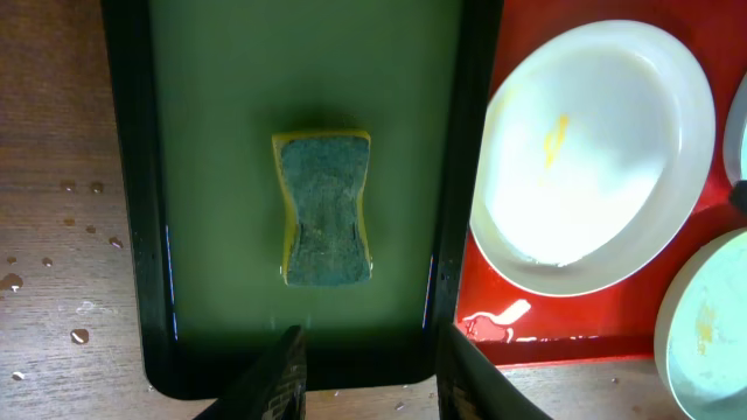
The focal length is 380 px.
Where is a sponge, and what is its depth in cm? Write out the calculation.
Location: (320, 156)
Edge pixels: (320, 132), (322, 286)
Apparent span = √((322 − 320)² + (286 − 132)²) = 154 px
Real span ≈ 9.3 cm
Distance from the camera = focal length × real span / apparent span = 380 × 9.3 / 154 = 22.9 cm
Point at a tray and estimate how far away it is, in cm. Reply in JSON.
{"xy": [528, 328], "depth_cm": 30.9}
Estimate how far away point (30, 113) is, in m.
0.204
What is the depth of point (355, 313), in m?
0.272
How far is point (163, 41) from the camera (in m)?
0.202
